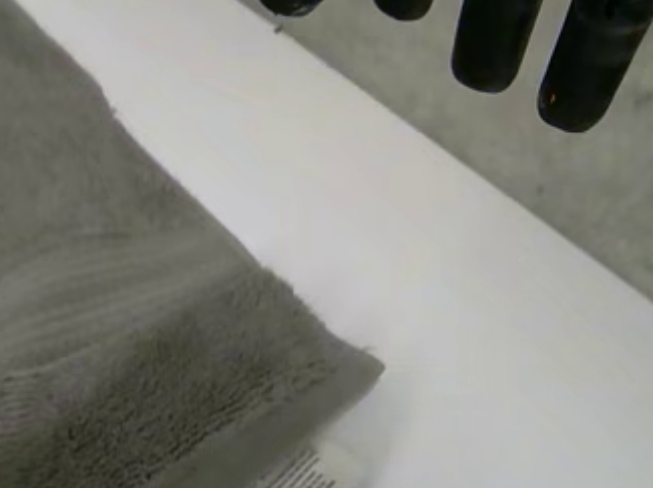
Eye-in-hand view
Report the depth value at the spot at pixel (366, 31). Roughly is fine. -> ~60 centimeters
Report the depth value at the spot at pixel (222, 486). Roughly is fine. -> ~24 centimeters
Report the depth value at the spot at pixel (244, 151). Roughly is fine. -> ~44 centimeters
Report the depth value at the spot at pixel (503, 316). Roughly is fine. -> ~43 centimeters
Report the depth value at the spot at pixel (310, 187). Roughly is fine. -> ~44 centimeters
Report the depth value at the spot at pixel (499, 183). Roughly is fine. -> ~60 centimeters
